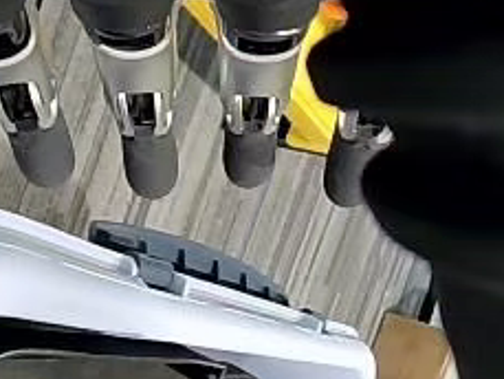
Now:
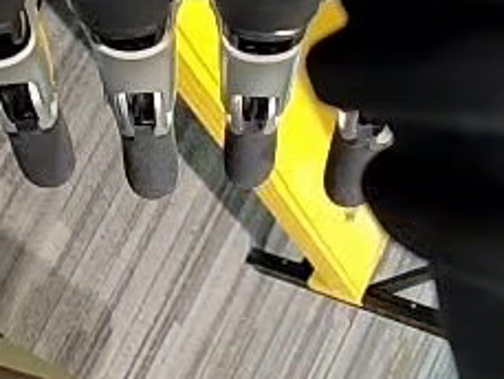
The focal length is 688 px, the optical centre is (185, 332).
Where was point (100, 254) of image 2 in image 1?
hidden
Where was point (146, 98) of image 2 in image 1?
on the gripper
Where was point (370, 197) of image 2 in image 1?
on the gripper
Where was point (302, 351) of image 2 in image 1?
[292, 216]
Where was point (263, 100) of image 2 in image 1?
on the gripper
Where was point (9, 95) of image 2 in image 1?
on the gripper
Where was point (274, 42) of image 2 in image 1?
on the gripper
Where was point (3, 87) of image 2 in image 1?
on the gripper
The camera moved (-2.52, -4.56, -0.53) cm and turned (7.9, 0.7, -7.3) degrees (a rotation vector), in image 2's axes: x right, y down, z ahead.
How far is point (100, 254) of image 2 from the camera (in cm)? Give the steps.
In image 1: hidden, so can't triangulate
Depth by eye: about 79.3 cm
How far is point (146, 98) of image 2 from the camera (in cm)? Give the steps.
In image 1: it moves with the camera, so can't triangulate
Depth by eye: about 15.7 cm
